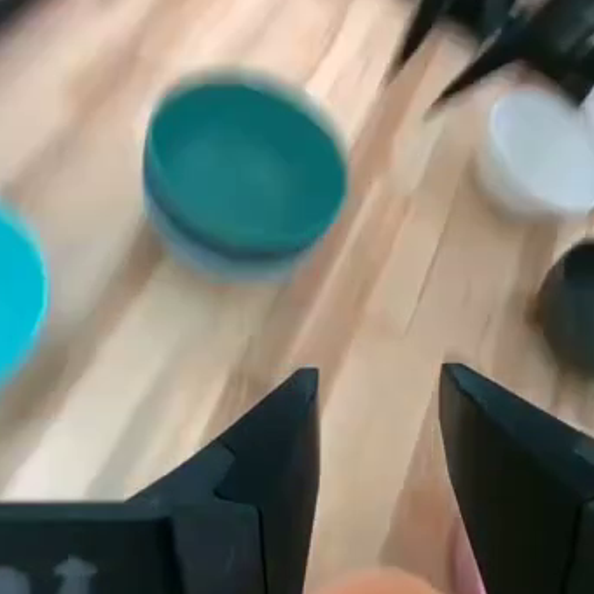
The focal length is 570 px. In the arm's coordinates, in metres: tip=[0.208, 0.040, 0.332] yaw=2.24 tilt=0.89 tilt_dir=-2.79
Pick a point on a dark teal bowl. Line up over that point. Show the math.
Dark teal bowl: at (243, 154)
Spot straight below the gripper: (162, 532)
Gap right in the image: about 0.016 m
Gap up in the image: about 0.275 m
Image right, in the arm's axes = (cos(yaw), sin(yaw)) = (cos(2.24), sin(2.24)) = (-0.620, 0.784)
Image up, in the arm's axes = (-sin(yaw), cos(yaw)) = (-0.784, -0.620)
Move = gap right * image right + gap up * image up = 0.016 * (-0.620, 0.784) + 0.275 * (-0.784, -0.620) = (-0.226, -0.158) m
New position = tip + move = (0.208, 0.040) + (-0.226, -0.158) = (-0.018, -0.118) m
Distance to move = sqrt((-0.226)^2 + (-0.158)^2) = 0.276 m
Already lined up (within 0.02 m)? 0.276 >= 0.02, so no
